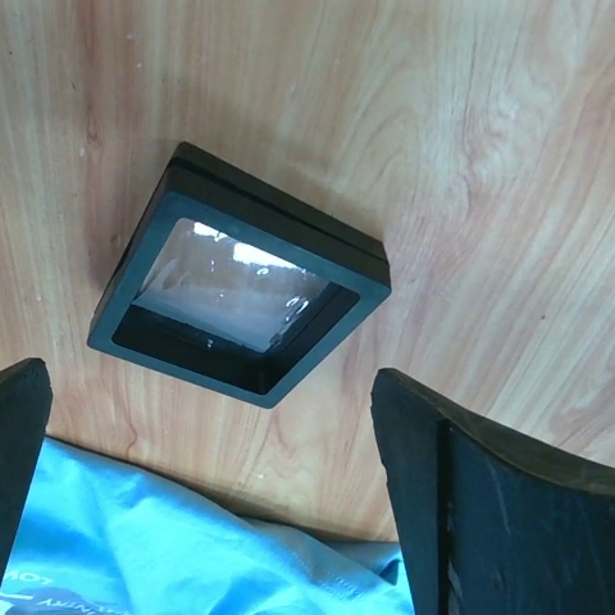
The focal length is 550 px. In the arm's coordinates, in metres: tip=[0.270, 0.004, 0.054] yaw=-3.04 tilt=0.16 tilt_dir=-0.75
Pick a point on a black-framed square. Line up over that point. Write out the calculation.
Black-framed square: pixel (249, 281)
Going straight down, the gripper lands at: (222, 292)
Gap right in the picture ≈ 0.008 m
Gap up in the picture ≈ 0.004 m
Picture right, in the arm's axes = (cos(yaw), sin(yaw)) = (cos(-3.04), sin(-3.04)) = (-0.995, -0.101)
Picture up, in the arm's axes = (-sin(yaw), cos(yaw)) = (0.101, -0.995)
Move = gap right · picture right + gap up · picture up = 0.008 · (-0.995, -0.101) + 0.004 · (0.101, -0.995) = (-0.008, -0.005) m
Target = tip + move = (0.270, 0.004) + (-0.008, -0.005) = (0.262, -0.001) m
Distance to move = √((-0.008)² + (-0.005)²) = 0.009 m
Lined up before the move (within 0.02 m)? 0.009 < 0.02, so yes
